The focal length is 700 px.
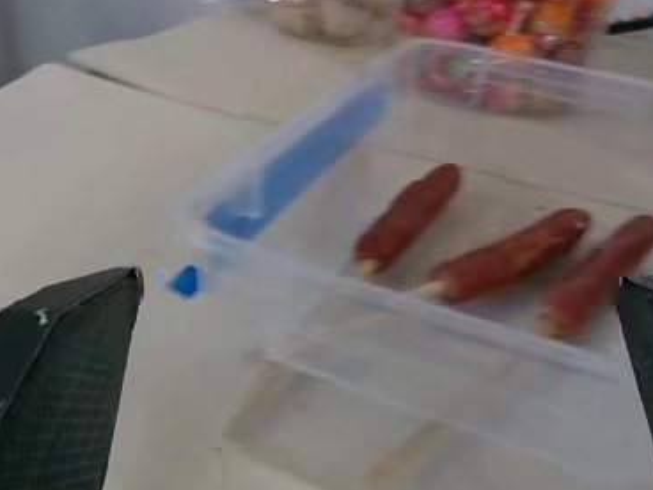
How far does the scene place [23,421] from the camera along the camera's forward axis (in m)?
0.065

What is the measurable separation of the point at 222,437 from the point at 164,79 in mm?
299

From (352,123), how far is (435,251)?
61 mm

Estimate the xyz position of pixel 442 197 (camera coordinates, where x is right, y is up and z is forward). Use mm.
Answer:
(46, 19, 278)

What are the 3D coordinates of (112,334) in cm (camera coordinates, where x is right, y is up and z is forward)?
(-2.8, -1.2, 9.2)

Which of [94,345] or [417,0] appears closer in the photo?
[94,345]

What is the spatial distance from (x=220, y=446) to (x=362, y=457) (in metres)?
0.037

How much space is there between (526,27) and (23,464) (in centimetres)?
39.6

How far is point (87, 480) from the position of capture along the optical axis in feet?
0.263

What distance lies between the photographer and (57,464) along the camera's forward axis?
7.2 cm

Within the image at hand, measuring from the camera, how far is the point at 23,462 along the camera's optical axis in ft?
0.213

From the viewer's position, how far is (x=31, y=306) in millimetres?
77

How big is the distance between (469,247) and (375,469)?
12.1 centimetres

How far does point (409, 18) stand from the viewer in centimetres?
43.8

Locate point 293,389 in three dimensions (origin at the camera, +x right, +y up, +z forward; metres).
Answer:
(-0.010, -0.042, 0.201)

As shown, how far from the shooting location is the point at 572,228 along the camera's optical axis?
261 millimetres

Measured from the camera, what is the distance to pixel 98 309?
86 millimetres

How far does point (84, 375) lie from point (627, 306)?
7.4cm

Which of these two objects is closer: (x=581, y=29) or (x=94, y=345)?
(x=94, y=345)

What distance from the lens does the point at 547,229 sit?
0.843 feet
